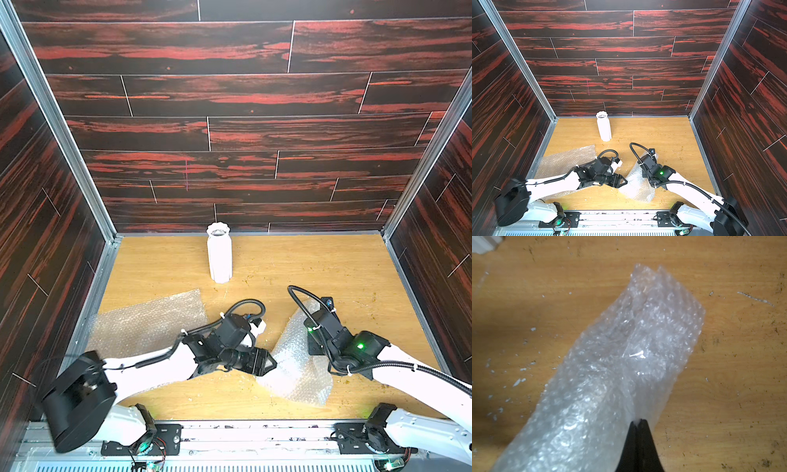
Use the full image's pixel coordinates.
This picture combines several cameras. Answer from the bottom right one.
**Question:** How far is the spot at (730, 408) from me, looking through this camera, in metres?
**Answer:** It's about 0.190 m away.

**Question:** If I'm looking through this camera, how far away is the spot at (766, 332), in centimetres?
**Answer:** 20.9 cm or so.

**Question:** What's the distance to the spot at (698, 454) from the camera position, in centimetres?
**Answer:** 18.0 cm or so.

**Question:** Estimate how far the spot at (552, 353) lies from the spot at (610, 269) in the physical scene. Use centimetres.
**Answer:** 17.0 cm or so.

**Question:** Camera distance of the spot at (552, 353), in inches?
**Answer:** I'd say 8.5 in.

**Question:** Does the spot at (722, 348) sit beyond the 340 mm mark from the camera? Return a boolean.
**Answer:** false

